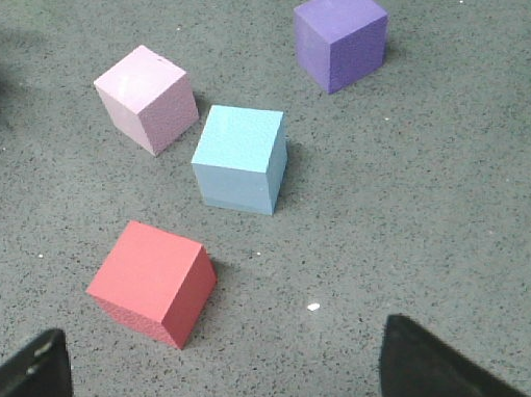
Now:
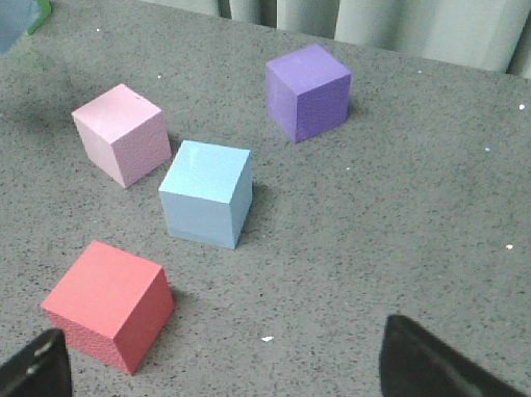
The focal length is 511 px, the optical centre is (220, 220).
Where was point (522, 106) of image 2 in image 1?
out of view
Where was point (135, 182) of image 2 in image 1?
[165, 149]
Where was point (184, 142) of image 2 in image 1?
[213, 107]
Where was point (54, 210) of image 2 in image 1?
[86, 184]
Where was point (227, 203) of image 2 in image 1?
[263, 172]
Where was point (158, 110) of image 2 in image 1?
[182, 73]
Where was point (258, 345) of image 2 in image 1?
[304, 314]
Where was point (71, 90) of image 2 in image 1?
[89, 52]
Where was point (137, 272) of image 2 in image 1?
[178, 253]
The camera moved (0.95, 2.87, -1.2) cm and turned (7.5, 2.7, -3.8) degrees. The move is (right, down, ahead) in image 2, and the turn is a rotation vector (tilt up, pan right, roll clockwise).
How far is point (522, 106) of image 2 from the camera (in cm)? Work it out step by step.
Match in image 1: out of view, so can't triangulate
Depth by eye: about 52.1 cm
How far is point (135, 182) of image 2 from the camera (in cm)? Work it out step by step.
Match in image 1: (165, 149)
Lens distortion: small
Corrected for the turn = (165, 149) rotated by (-7.5, -2.7, 3.8) degrees = (144, 212)
Disparity in y = 212 - 182 = 30 px
Pixels from centre = 212 - 220 = -8 px
Depth = (focal length * move down - pixels from centre * move ahead) / disparity = (511 * 2.87 - (-8) * (-1.2)) / 30 = (1466.57 - 9.6) / 30 = 1456.97 / 30 = 48.6 cm
